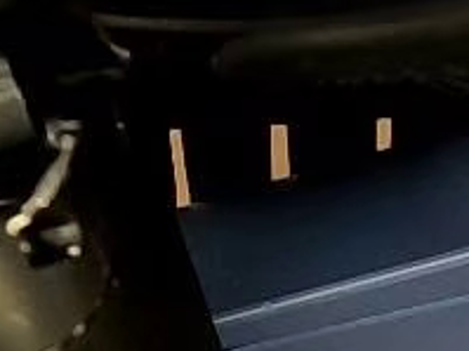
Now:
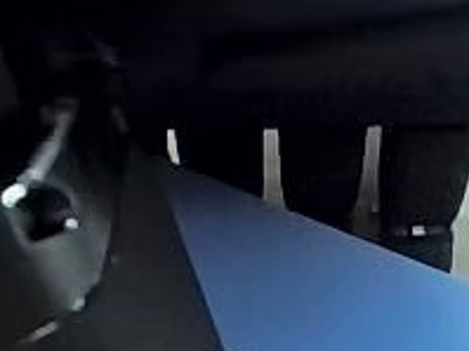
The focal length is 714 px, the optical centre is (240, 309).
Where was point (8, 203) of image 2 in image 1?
moved
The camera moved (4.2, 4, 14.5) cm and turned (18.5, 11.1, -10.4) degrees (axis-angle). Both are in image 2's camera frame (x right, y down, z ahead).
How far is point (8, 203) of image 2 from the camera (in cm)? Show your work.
Match in image 1: it moved, so can't triangulate
Depth by eye: about 5.2 cm
